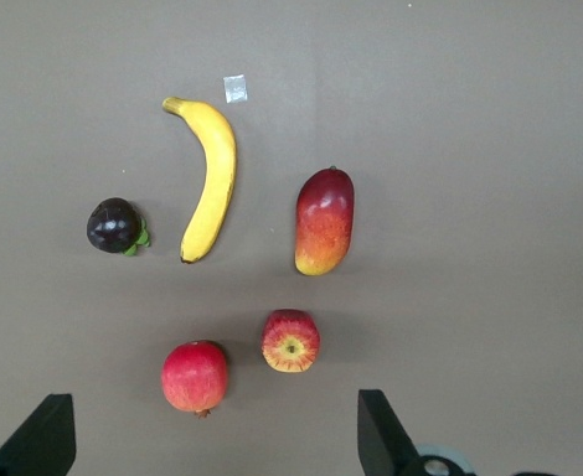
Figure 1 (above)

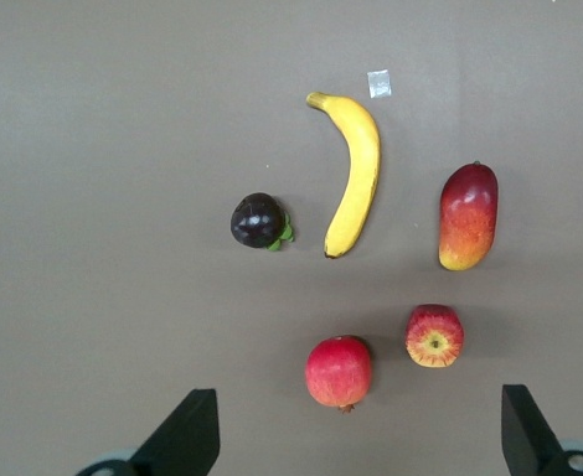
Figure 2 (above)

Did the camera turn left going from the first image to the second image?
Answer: yes
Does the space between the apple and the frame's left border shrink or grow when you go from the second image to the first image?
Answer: shrink
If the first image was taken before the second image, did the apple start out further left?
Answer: yes
